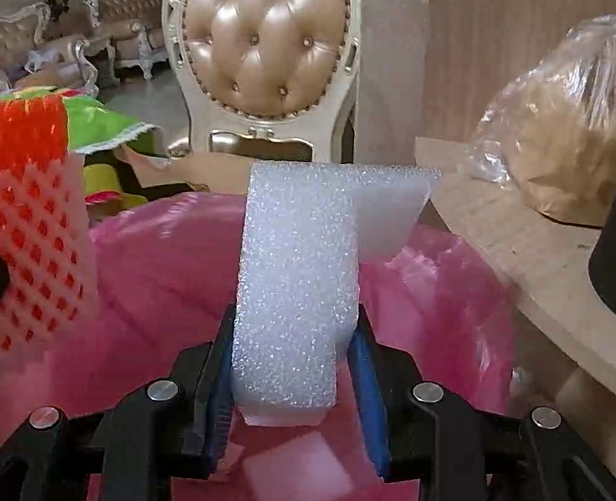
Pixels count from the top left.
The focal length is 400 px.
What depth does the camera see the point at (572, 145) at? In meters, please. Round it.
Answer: Maybe 0.18 m.
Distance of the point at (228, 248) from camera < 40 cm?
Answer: Yes.
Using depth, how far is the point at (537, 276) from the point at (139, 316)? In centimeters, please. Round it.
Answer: Estimated: 23 cm.
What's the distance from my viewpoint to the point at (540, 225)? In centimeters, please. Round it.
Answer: Roughly 21 cm from the viewpoint.
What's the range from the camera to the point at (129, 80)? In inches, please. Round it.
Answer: Maybe 135 in.
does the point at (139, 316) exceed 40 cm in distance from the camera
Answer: No.
